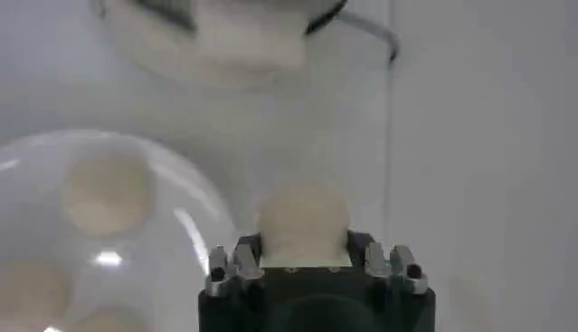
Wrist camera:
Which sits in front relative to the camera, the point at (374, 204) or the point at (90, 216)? The point at (90, 216)
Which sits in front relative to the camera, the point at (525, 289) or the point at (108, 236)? The point at (108, 236)
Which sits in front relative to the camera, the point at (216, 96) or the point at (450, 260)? The point at (216, 96)
